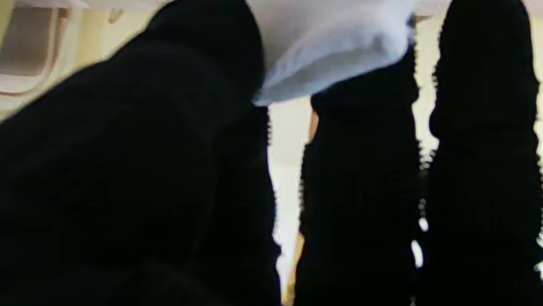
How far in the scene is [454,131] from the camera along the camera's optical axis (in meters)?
0.112

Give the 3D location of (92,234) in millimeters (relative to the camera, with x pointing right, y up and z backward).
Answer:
(-20, -9, -62)

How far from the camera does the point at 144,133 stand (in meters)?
0.068

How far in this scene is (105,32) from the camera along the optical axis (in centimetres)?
66.6

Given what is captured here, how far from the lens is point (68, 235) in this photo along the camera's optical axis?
6.1 centimetres

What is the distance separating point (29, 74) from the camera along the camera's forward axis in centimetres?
66.2

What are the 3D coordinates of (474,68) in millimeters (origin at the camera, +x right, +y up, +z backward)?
(44, 18, -112)

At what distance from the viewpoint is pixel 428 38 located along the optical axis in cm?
43.9

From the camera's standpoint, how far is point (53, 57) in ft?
2.232

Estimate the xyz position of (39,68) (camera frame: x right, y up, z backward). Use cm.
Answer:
(-27.5, 10.2, -66.8)

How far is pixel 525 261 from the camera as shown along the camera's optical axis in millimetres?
103

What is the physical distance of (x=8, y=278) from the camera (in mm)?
57
